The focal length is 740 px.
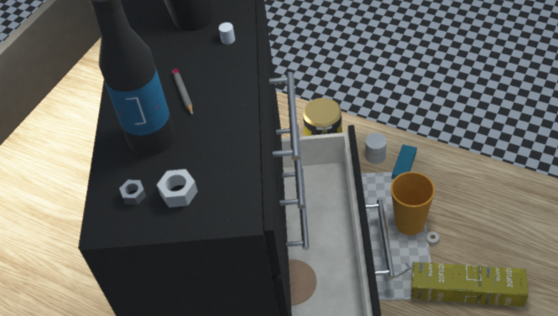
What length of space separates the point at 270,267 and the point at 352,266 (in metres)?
0.42

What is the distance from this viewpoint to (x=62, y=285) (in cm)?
135.2

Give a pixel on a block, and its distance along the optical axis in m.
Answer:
(404, 160), 1.437 m

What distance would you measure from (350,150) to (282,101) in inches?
10.79

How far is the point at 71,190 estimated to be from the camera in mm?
1488

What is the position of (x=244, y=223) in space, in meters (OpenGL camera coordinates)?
(-0.039, -0.075, -0.850)

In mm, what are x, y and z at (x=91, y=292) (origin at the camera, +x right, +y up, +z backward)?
(-336, -241, -1337)

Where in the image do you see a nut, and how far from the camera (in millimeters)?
(130, 188), 889 millimeters

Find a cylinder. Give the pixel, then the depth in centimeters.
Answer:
[375, 148], 142.6 centimeters

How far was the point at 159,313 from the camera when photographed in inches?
38.21

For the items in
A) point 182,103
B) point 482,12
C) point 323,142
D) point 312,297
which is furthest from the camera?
point 482,12

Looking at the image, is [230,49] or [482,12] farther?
[482,12]

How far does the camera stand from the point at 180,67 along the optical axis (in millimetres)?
1021

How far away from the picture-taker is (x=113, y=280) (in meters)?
0.90

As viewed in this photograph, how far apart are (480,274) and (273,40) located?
155.7cm

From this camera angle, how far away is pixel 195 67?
1019 millimetres

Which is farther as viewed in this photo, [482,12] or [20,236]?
[482,12]

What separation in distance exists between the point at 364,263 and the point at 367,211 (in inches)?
7.35

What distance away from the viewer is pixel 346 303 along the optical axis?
1.27 metres

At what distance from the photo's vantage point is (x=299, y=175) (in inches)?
43.17
